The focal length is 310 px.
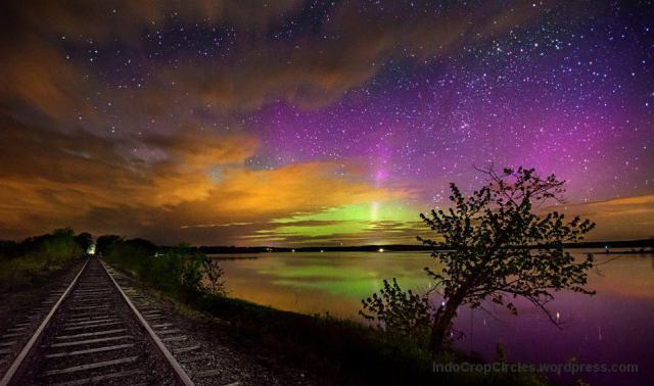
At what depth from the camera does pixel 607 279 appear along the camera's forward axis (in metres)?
46.6

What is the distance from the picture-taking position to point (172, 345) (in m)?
7.61

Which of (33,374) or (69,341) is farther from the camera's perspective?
(69,341)

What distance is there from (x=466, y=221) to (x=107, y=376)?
27.4 ft

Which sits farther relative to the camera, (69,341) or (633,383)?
(633,383)

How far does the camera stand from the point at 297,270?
79.6m

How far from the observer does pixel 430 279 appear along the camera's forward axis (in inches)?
1896

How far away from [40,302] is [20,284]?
9.61m

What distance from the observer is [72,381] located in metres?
5.64

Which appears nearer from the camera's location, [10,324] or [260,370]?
[260,370]

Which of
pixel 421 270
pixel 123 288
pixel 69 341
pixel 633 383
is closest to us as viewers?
pixel 69 341

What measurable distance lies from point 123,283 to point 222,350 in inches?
670

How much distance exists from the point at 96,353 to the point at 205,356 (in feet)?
7.99

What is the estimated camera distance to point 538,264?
723 cm

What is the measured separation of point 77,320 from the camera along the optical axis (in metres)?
10.2

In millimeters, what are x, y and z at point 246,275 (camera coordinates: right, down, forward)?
(-15849, 16253, 62062)

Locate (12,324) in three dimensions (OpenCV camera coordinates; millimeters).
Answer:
(-9824, 4105, 9820)

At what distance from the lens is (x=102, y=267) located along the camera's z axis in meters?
37.4

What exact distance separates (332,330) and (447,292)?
3.51 metres

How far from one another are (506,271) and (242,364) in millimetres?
6428

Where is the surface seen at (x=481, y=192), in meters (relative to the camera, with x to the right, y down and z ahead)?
(3.87, -0.01, 7.84)

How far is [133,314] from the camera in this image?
36.1 ft

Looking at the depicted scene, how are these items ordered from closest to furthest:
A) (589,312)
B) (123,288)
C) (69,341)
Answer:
(69,341), (123,288), (589,312)
